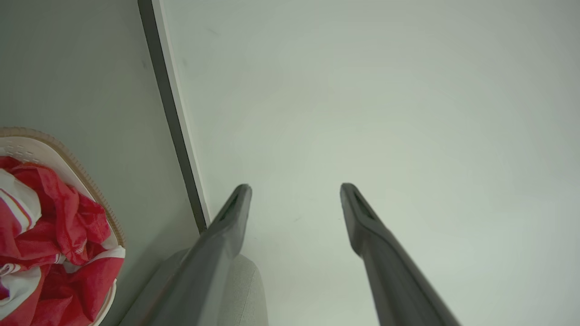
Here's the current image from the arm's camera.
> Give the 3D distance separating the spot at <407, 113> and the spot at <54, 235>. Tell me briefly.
Estimated: 31.4 inches.
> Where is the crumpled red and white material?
It is inside the rounded container with the beige rim, at the left of the view.
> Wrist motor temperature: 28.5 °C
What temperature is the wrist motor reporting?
The wrist motor is reporting 28.5 °C.
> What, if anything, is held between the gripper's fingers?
Nothing
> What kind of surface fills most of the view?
A plain, pale flat surface
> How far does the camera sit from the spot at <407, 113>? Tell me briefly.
Roughly 24.8 inches from the viewpoint.
